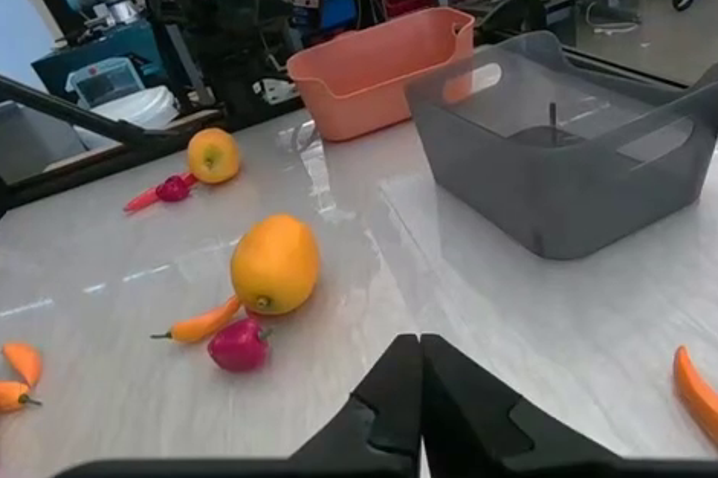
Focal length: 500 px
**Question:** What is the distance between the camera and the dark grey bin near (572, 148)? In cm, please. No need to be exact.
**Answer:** Estimated at 25 centimetres.

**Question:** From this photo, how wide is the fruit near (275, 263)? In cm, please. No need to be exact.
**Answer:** It's about 6 centimetres across.

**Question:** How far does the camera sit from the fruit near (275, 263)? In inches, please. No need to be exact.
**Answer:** 12 inches or so.

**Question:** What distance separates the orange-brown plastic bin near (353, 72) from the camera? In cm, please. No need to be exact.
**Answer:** 63 centimetres.

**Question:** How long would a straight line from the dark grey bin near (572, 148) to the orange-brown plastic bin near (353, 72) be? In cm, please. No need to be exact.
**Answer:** They're about 44 centimetres apart.

